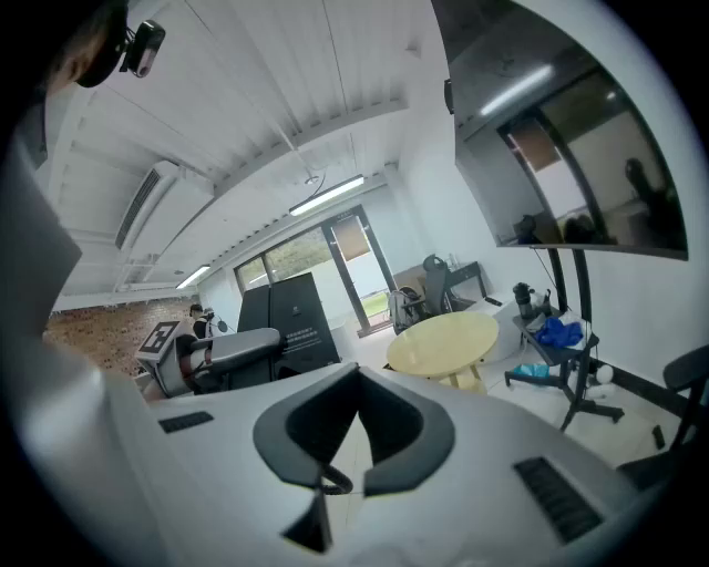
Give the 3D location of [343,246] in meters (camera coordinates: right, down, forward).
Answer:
(-0.259, -0.633, 3.129)

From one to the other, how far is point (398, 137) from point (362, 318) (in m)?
3.00

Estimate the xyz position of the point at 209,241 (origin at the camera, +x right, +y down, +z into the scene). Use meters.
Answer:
(-2.674, -0.681, 2.398)

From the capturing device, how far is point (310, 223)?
2.99 meters

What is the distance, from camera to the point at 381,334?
111.38 inches

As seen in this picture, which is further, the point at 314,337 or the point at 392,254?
the point at 392,254

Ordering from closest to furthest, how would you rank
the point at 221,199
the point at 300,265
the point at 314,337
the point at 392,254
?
the point at 314,337
the point at 221,199
the point at 392,254
the point at 300,265

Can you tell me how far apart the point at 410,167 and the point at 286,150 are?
1592 mm

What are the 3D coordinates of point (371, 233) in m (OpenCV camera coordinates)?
(0.266, -0.877, 3.066)

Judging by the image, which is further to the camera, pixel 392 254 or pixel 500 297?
pixel 392 254

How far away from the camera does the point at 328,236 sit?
3.14 metres

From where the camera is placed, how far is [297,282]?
0.25 meters

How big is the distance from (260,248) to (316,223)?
1.25 meters

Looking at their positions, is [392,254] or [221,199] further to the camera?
[392,254]

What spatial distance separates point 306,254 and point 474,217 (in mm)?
2826

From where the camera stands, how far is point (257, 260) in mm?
3312

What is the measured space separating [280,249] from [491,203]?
11.280 ft

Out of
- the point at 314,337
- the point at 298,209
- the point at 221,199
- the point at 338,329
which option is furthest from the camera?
the point at 338,329

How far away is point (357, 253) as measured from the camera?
3.11m

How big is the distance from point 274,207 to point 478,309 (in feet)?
10.01

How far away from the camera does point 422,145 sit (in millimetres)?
1456

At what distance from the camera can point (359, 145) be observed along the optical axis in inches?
72.09

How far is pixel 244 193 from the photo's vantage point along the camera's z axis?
5.940ft
